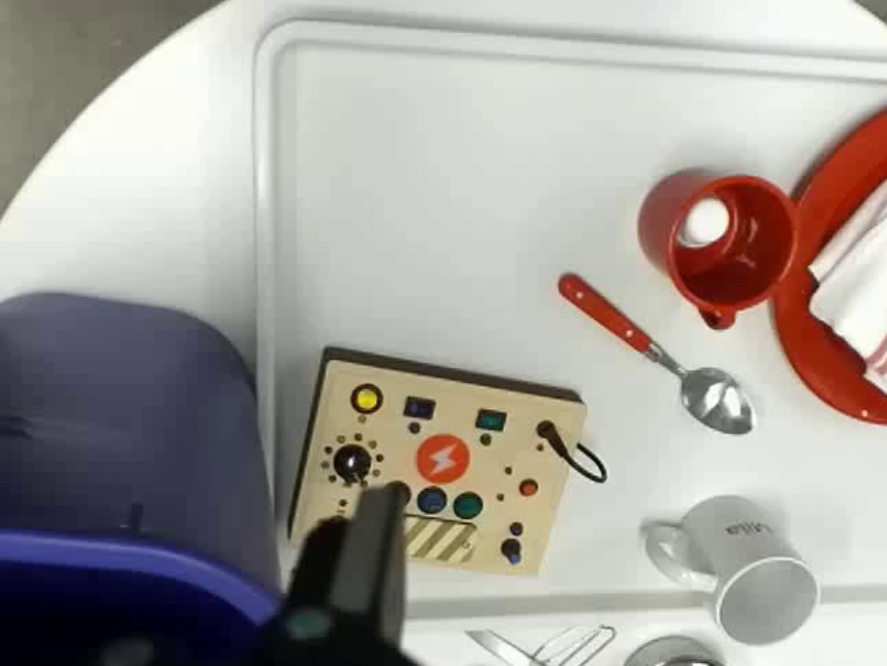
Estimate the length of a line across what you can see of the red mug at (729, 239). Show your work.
Real size ≈ 10.5 cm
Edges: (673, 174), (772, 289)
Size in the image = √((772 − 673)² + (289 − 174)²) = 152 px
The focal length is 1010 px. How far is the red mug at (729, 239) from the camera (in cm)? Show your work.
Depth = focal length × real size / size in the image = 1010 × 10.5 / 152 = 69.8 cm
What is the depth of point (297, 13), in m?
0.648
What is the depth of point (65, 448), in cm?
45.6
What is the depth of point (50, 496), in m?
0.402
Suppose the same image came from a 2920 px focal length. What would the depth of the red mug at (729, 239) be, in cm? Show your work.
Depth = focal length × real size / size in the image = 2920 × 10.5 / 152 = 201.7 cm
